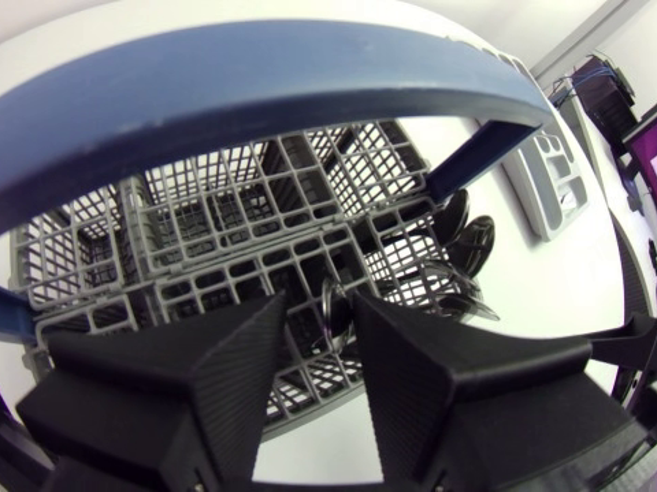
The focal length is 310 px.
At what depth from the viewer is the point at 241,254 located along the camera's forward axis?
121 millimetres

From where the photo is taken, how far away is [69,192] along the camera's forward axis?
26 millimetres

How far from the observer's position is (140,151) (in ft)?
0.090

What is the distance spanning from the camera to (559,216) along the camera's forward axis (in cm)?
39.7

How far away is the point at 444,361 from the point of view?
4.6 centimetres

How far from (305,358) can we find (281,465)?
15.6cm

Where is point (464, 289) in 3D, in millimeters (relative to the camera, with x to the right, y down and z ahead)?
(65, 21, 138)

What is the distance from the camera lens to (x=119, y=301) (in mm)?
97

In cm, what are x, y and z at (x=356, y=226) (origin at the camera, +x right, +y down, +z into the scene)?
(1.3, -0.9, 14.6)

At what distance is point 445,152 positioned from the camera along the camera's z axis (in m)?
0.368

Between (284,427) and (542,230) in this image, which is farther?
(542,230)

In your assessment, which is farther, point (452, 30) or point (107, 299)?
point (452, 30)

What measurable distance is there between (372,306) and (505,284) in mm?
330

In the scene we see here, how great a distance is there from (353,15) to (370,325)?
1.685 feet

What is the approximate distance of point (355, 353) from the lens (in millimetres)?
125

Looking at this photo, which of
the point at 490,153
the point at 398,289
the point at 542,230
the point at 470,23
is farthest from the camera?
the point at 470,23

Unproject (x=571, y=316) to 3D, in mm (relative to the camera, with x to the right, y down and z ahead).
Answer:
(402, 126, 389)

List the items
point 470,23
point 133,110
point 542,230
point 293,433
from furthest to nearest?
point 470,23
point 542,230
point 293,433
point 133,110

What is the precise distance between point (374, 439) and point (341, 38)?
0.925 ft

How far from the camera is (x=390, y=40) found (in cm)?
3.9

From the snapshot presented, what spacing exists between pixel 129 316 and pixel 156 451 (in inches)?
3.36

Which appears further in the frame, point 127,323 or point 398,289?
point 398,289
